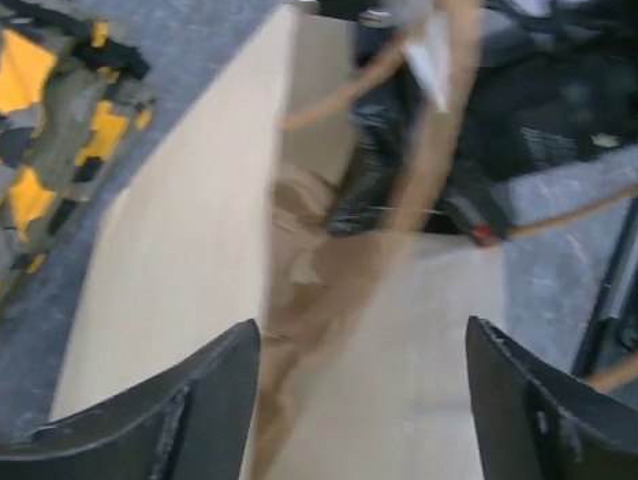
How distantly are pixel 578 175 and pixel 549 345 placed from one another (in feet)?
0.747

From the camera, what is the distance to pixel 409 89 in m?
0.179

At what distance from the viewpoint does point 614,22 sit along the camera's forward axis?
0.161m

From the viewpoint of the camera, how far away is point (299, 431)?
1.021ft

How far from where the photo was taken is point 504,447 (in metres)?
0.104

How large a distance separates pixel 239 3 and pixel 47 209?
30.5cm

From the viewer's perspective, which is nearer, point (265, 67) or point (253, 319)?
point (253, 319)

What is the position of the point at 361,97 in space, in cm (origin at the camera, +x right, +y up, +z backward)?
(1.5, 4.8, -18.3)

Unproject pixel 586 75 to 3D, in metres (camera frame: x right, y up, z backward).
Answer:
(0.086, 0.053, -0.168)

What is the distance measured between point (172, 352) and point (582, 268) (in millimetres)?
507

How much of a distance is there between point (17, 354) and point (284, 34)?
32.1 centimetres

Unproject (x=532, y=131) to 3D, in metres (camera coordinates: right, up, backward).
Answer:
(0.073, 0.037, -0.180)

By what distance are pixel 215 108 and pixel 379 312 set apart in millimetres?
136

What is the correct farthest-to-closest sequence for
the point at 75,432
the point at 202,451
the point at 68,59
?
the point at 68,59 > the point at 202,451 > the point at 75,432

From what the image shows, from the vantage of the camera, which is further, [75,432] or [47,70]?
[47,70]

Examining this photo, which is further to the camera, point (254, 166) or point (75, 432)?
point (254, 166)

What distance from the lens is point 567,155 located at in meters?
0.186

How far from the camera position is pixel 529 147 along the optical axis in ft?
0.604

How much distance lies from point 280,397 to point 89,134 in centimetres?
27.2

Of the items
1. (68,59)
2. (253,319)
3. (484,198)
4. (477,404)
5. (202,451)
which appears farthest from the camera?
(68,59)

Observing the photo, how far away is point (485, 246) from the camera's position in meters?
0.241

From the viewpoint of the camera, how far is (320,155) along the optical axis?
26.1 centimetres

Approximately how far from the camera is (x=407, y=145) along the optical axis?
0.628 feet
